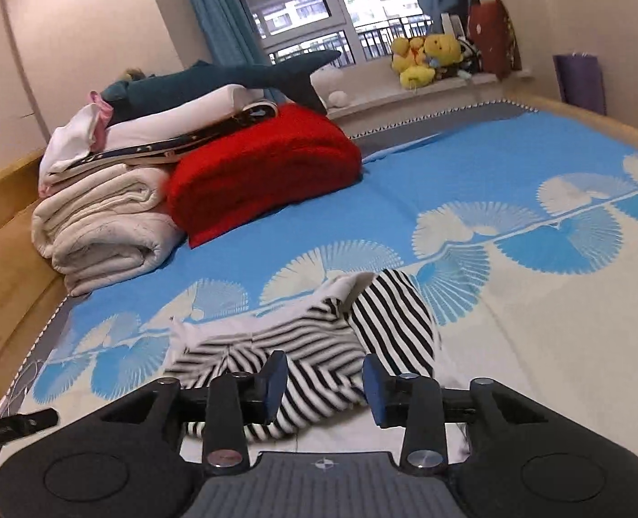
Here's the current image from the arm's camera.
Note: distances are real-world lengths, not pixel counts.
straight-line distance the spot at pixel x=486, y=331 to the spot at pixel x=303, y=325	25.6 cm
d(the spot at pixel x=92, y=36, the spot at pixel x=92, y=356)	138.1 cm
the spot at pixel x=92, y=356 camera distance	68.4 cm
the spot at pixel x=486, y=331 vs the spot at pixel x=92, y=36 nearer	The spot at pixel x=486, y=331
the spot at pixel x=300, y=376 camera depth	40.6 cm
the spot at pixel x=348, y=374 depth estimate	38.7 cm
